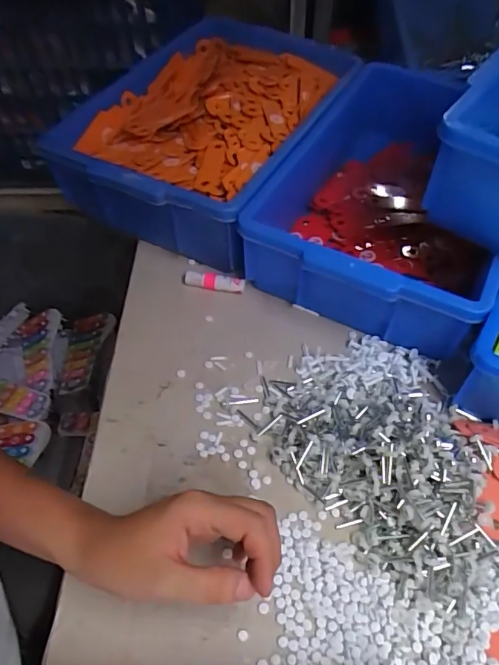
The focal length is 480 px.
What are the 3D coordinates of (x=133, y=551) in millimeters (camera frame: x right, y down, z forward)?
(-74, 141, 301)

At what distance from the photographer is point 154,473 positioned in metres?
0.409

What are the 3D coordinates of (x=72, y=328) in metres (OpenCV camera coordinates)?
(-0.447, -0.007, 1.239)

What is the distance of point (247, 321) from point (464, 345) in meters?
0.222

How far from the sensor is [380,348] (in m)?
0.479

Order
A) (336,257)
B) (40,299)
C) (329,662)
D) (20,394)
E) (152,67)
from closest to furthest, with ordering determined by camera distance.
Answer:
(329,662) → (336,257) → (152,67) → (20,394) → (40,299)

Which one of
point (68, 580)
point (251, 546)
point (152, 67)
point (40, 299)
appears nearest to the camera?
point (251, 546)

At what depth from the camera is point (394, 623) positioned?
334 millimetres

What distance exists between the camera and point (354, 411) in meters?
0.430

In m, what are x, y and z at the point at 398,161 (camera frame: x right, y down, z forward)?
(0.214, -0.244, 0.691)

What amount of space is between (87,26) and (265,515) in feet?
3.052

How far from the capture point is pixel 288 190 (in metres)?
0.536

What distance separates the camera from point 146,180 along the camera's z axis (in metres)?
0.494

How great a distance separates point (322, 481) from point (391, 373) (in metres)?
0.135

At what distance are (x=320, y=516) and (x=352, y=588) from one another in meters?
0.059

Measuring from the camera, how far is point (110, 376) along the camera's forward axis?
0.466m

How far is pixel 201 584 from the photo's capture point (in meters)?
0.291

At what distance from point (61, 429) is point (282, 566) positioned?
0.773m

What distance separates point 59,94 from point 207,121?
0.511 meters

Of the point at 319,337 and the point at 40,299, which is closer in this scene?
the point at 319,337

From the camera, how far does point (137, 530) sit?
307 millimetres

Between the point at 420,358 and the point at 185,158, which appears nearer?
the point at 420,358

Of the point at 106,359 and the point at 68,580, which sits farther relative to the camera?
the point at 106,359
